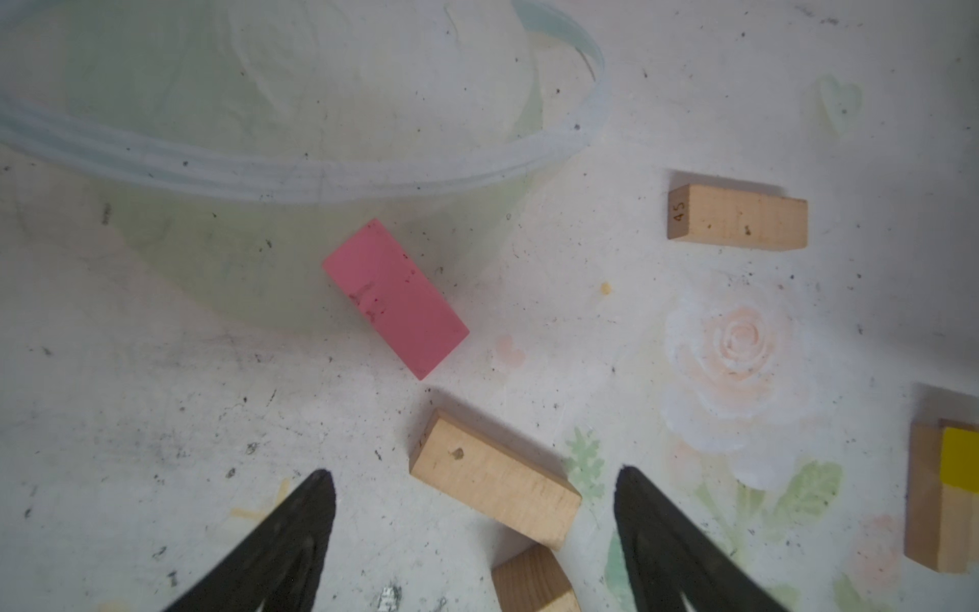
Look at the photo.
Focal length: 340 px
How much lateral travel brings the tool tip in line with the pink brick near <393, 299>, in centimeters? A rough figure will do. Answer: left by 3 cm
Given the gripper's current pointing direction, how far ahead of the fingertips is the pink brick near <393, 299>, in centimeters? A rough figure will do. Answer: around 6 cm
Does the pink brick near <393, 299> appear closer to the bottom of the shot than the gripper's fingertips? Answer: no
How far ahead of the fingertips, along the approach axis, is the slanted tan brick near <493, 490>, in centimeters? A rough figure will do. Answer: around 3 cm
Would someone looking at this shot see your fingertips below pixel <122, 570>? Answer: no
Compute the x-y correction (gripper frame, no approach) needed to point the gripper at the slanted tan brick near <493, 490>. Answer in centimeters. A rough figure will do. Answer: right by 1 cm and down by 5 cm
